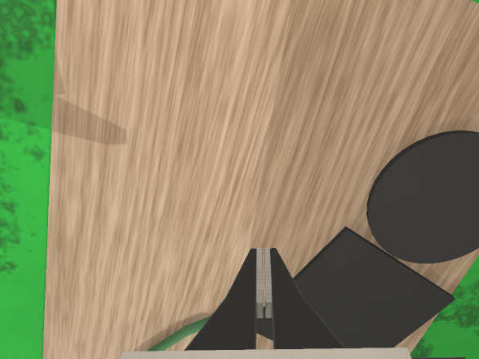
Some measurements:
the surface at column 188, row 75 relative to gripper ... Left: 0.035 metres, then up: 0.061 metres, then forward: 0.054 metres.
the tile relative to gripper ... Right: 0.066 metres, then down: 0.079 metres, then forward: 0.057 metres.
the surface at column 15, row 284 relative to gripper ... Left: 0.151 metres, then down: 0.065 metres, then forward: 0.052 metres.
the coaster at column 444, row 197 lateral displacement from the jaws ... Right: 0.101 metres.
